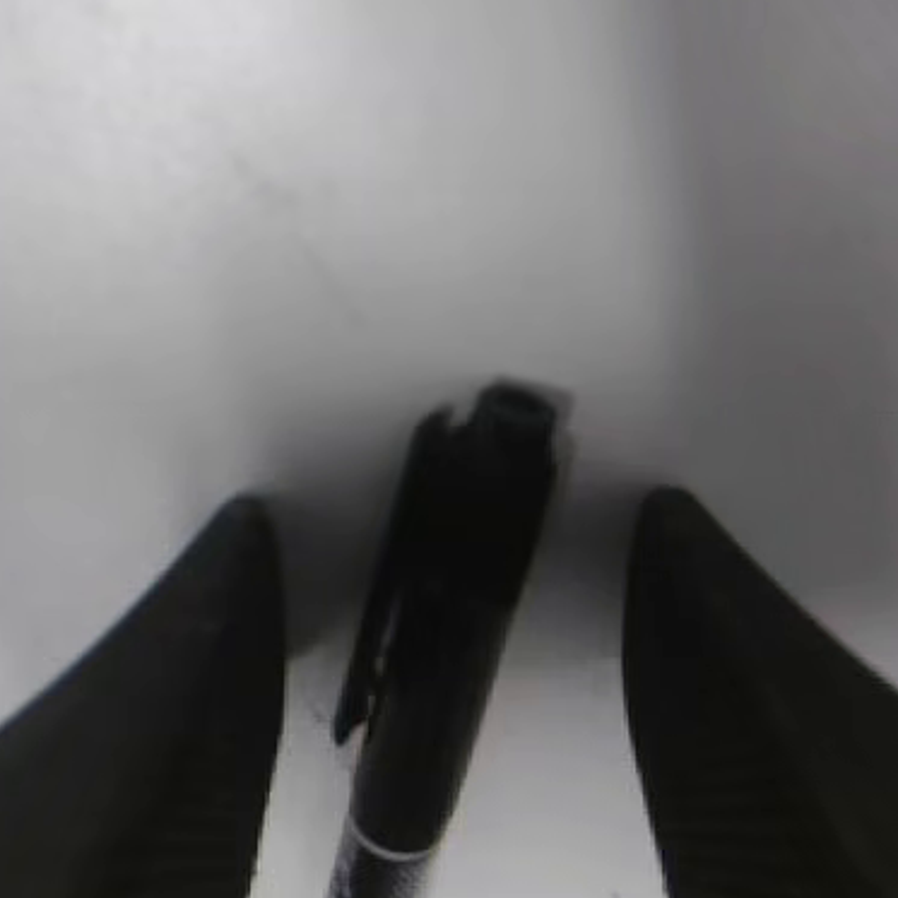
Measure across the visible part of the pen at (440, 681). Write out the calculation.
True size ~ 1.4 cm
Edge pixels: (353, 654), (488, 697)
Size in the image = sqrt((488 - 353)**2 + (697 - 654)**2) = 142 px
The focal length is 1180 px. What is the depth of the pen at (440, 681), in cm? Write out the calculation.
Distance = focal length * true size / size in the image = 1180 * 1.4 / 142 = 11.6 cm
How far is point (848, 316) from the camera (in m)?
0.11
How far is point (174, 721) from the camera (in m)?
0.08
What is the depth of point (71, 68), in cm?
9.8
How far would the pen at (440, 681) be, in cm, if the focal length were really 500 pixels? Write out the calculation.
Distance = focal length * true size / size in the image = 500 * 1.4 / 142 = 4.9 cm
